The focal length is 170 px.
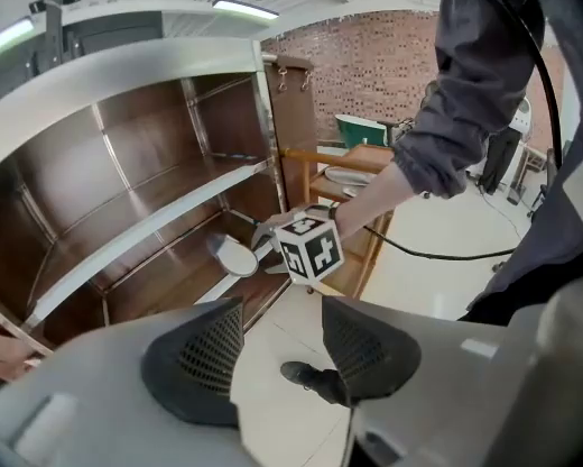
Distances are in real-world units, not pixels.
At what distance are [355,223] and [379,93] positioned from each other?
3.192 meters

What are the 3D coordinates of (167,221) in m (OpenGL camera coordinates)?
(-0.256, 0.020, -0.303)

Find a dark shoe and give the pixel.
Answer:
[304, 376]

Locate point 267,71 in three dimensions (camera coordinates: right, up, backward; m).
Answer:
(-0.059, 0.403, -0.313)

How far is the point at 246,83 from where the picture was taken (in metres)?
0.329

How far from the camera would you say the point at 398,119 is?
2.173 metres

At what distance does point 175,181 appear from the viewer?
0.426 m

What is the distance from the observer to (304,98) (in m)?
0.468

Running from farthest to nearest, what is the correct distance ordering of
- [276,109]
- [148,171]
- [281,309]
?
[281,309] > [148,171] > [276,109]

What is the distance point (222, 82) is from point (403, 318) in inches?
24.71

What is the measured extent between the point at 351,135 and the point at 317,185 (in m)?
2.342

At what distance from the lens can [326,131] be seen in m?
3.038

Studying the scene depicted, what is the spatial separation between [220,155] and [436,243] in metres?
1.556

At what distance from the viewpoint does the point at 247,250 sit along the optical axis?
1.840 ft

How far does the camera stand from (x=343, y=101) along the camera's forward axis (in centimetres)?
247.7

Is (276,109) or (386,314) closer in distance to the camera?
(386,314)

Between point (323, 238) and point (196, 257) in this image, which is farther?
point (196, 257)

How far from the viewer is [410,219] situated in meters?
1.333
